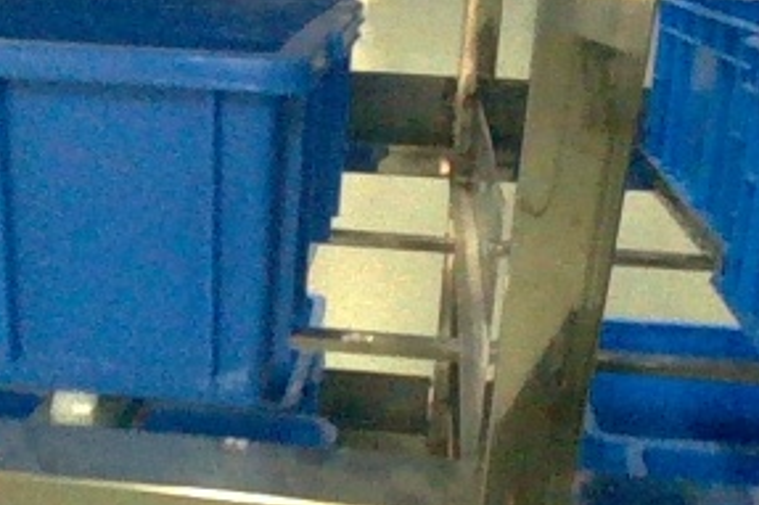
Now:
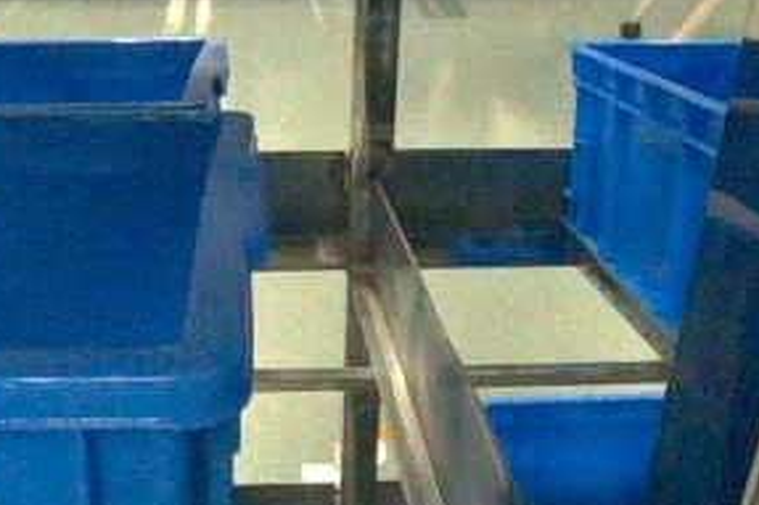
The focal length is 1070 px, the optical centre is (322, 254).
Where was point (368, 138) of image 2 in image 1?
[474, 67]
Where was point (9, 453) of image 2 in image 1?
[169, 113]
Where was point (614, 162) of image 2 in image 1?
[681, 93]
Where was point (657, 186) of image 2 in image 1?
[704, 103]
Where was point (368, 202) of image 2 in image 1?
[470, 120]
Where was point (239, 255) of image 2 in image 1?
[322, 41]
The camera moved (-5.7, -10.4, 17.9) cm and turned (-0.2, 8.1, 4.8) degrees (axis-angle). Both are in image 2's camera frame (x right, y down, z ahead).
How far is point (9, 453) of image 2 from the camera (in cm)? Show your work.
Same point in image 1: (169, 113)
Lens distortion: small
With the camera's turn undone = (169, 113) rotated by (0.2, -8.1, -4.8) degrees = (-2, 125)
Parallax in y = 125 - 453 = -328 px
Pixels from centre = 125 - 254 = -129 px
Depth = (focal length * move down - pixels from centre * move ahead) / parallax = (1070 * (-10.4) - (-129) * 17.9) / (-328) = (-11128 - (-2309.1)) / (-328) = -8818.9 / (-328) = 26.9 cm
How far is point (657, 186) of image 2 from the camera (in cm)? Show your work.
Same point in image 1: (704, 103)
Lens distortion: small
With the camera's turn undone = (704, 103) rotated by (0.2, -8.1, -4.8) degrees = (528, 81)
Parallax in x = 528 - 657 = -129 px
Pixels from centre = 528 - 322 = 206 px
Depth = (focal length * move right - pixels from centre * move ahead) / parallax = (1070 * (-5.7) - 206 * 17.9) / (-129) = (-6099 - 3687.4) / (-129) = -9786.4 / (-129) = 75.9 cm
